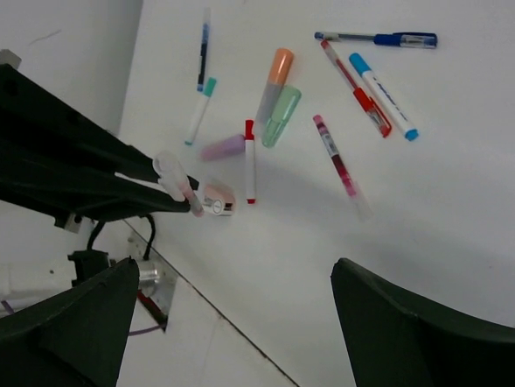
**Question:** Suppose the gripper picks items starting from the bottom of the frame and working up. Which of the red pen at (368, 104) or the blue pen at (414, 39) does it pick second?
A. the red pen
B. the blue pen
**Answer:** B

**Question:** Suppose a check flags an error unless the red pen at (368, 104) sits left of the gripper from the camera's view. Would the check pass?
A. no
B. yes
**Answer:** A

